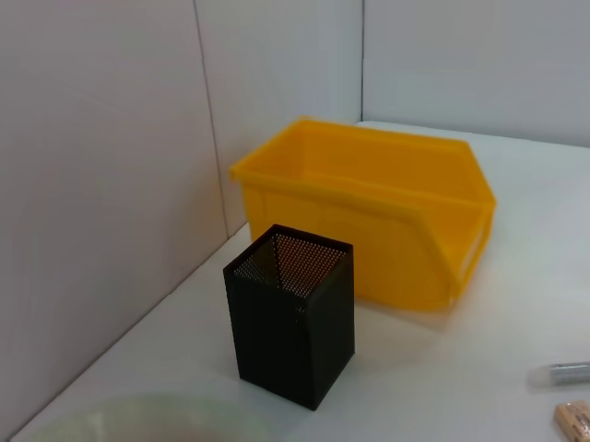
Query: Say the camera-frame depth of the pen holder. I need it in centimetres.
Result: I'd estimate 38.4 cm.
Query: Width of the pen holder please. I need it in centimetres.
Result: I'd estimate 9.7 cm.
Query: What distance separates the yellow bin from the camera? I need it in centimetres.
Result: Around 47.3 cm.
